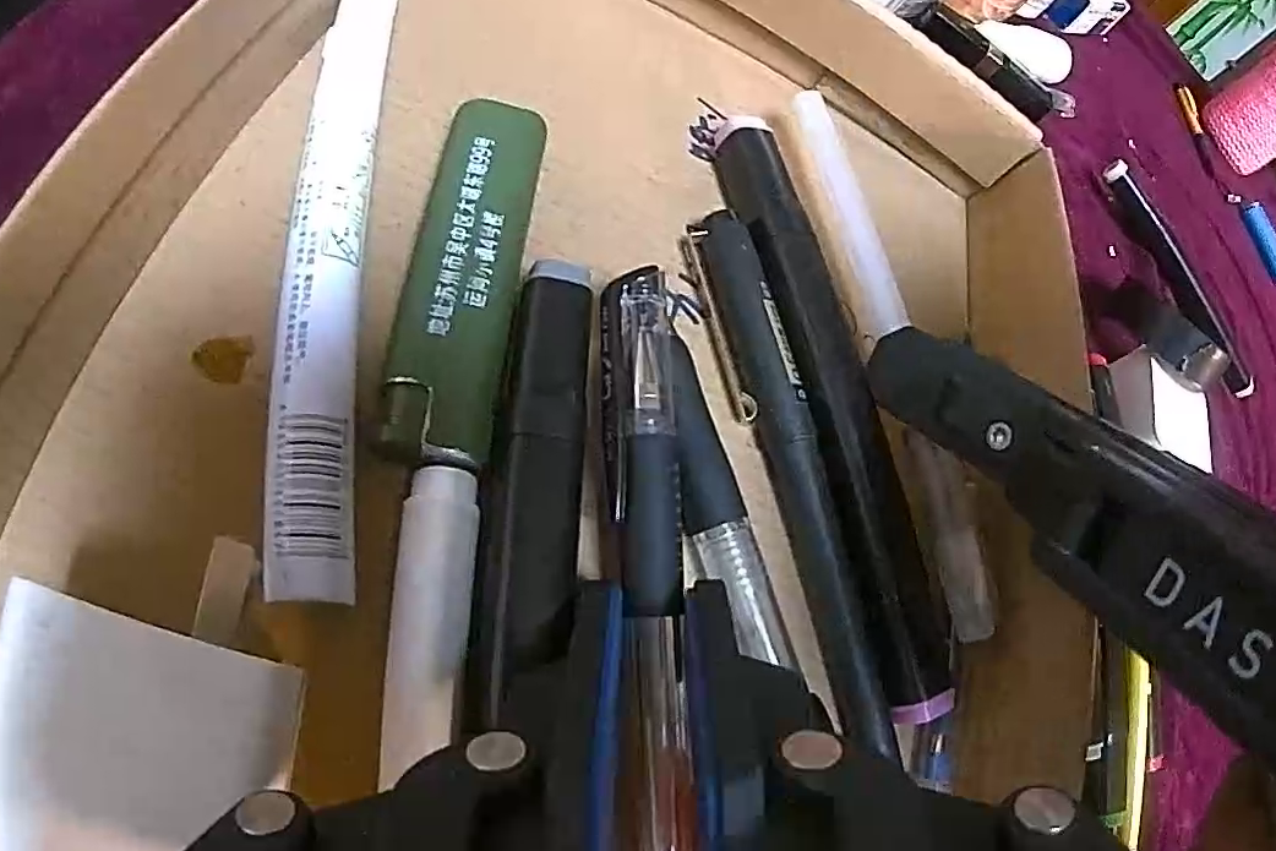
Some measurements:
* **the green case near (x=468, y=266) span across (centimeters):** 2.1
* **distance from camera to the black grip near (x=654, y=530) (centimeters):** 12.8
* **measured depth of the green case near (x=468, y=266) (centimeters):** 13.2
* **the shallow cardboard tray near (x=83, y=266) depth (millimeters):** 99
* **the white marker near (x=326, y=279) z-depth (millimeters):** 120
